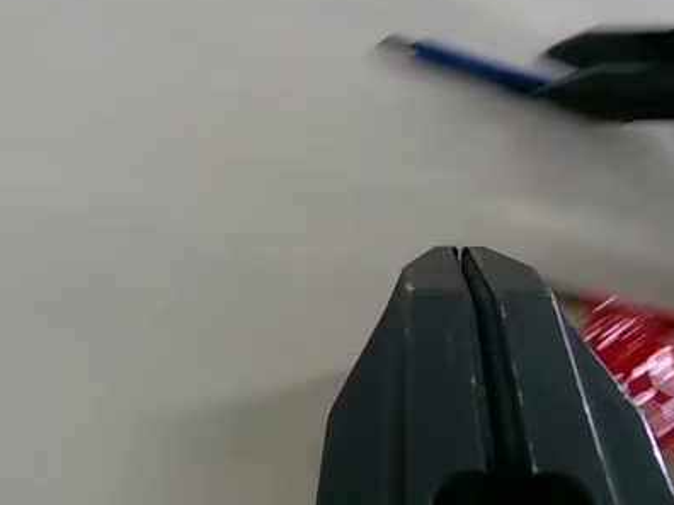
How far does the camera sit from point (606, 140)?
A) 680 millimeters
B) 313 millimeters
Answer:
B)
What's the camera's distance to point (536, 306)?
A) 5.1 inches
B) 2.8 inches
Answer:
B)
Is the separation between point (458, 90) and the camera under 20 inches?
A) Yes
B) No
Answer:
A)
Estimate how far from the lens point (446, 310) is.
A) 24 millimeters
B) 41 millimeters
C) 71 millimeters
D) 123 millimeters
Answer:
C)
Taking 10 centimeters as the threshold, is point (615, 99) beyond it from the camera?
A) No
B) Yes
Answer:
B)
